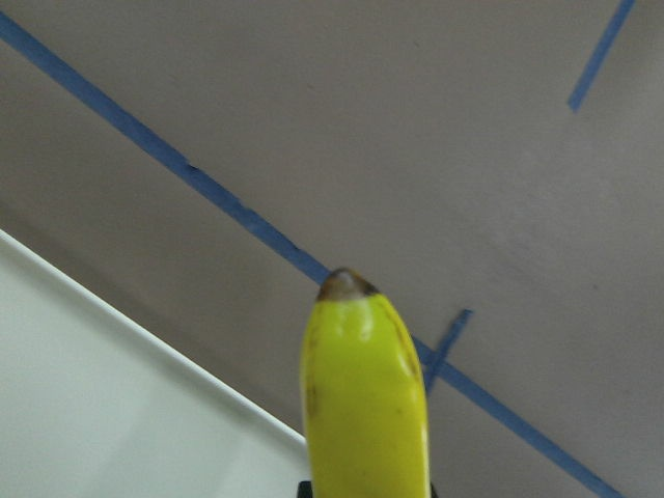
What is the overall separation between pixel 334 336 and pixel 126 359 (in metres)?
0.122

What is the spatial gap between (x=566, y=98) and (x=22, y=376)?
35.6 centimetres

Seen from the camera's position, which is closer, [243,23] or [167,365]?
[167,365]

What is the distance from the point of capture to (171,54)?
0.787 ft

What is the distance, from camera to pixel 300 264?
0.827ft

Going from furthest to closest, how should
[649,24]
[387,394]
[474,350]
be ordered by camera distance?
1. [649,24]
2. [474,350]
3. [387,394]

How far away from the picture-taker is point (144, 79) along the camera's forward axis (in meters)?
0.234

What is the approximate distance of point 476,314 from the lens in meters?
0.287

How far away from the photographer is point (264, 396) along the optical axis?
0.238 metres

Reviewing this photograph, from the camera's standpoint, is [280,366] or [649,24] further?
[649,24]

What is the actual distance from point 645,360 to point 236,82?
12.71 inches

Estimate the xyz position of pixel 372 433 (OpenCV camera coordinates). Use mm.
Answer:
(11, 50, 132)

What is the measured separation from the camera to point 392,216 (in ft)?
0.899

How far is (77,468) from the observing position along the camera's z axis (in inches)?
8.08

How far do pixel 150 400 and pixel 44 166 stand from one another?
11.6cm

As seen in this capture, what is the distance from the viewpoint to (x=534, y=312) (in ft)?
0.992

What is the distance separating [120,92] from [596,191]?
11.89 inches

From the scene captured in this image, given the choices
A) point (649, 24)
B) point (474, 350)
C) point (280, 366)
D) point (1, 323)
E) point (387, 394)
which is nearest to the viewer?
point (387, 394)

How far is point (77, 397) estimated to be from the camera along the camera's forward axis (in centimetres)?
20.8

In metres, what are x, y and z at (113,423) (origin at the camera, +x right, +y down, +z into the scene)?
(-0.096, 0.076, 0.212)

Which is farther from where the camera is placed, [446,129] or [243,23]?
[446,129]

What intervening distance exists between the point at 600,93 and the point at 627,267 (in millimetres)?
125

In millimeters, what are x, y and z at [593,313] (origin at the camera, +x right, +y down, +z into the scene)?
(173, 41, 319)
